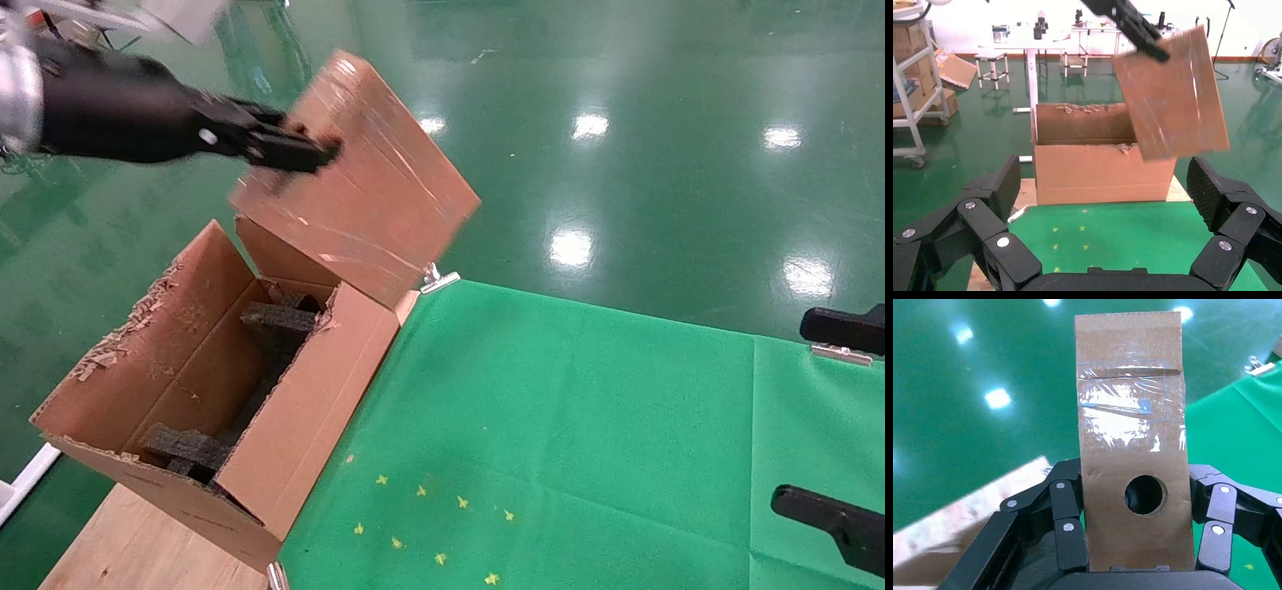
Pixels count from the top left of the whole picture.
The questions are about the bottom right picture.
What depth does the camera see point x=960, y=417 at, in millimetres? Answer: Its depth is about 597mm.
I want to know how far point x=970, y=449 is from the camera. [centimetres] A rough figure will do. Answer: Around 57cm.
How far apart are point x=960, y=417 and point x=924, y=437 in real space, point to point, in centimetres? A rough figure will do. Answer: About 8cm, straight-line.
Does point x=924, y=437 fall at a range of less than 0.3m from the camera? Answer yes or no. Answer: No.
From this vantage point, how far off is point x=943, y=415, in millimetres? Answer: Estimated at 600mm.
